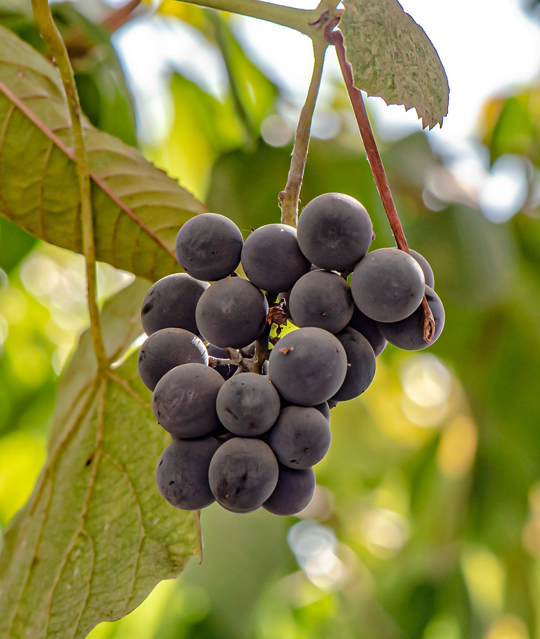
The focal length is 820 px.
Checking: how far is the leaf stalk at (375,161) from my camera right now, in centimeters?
18.2
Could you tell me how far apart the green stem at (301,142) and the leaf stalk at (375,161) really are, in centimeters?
2.0
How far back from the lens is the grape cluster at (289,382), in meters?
0.172
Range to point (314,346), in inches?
6.7
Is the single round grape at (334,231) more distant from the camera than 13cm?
yes
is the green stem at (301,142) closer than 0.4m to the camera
yes
